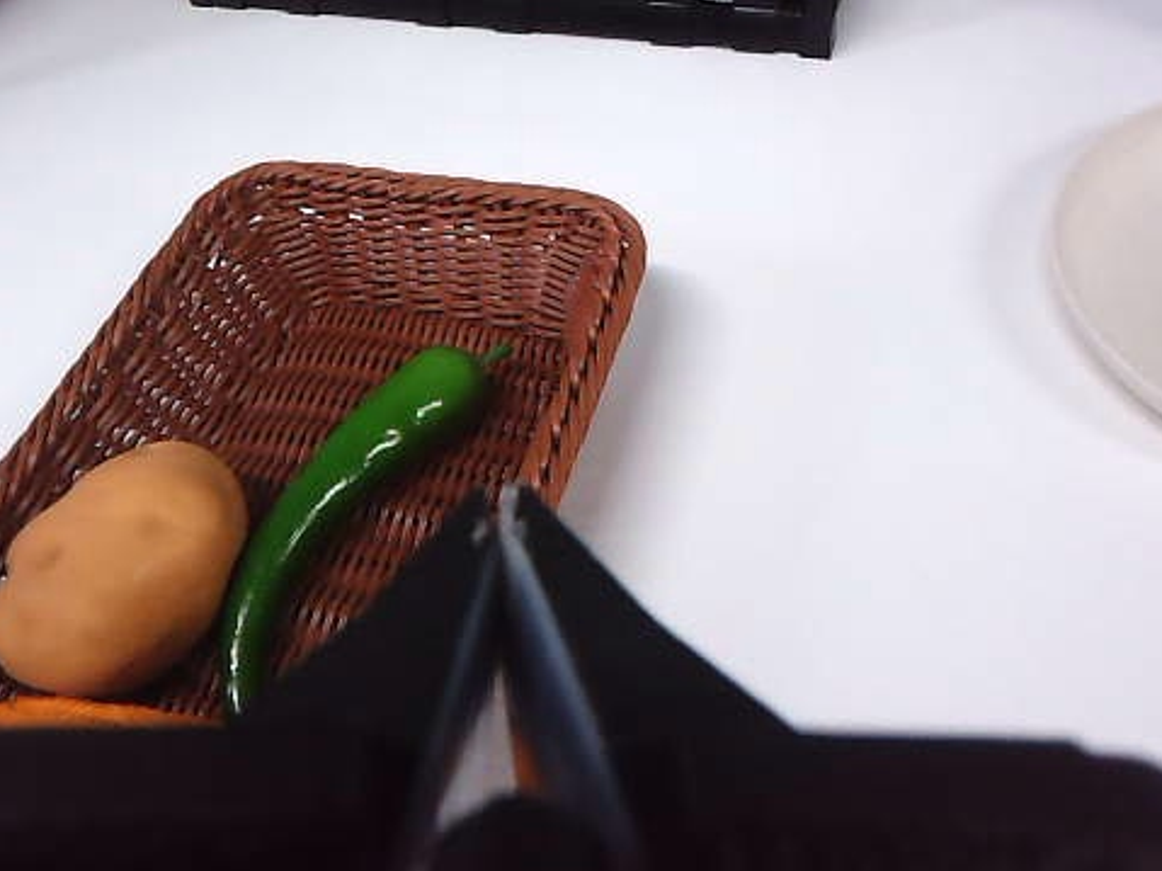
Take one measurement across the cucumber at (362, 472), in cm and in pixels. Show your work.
True span ≈ 13.2 cm
Endpoints: (222, 653), (457, 350)
Span in the image = sqrt((457 - 222)^2 + (653 - 350)^2) = 383 px
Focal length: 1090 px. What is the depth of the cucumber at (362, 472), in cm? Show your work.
Distance from the camera = focal length * true span / span in the image = 1090 * 13.2 / 383 = 37.6 cm
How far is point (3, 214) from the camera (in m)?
0.592
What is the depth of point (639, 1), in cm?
59.3
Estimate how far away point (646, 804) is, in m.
0.067
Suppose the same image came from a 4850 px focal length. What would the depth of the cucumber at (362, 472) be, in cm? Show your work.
Distance from the camera = focal length * true span / span in the image = 4850 * 13.2 / 383 = 167.2 cm
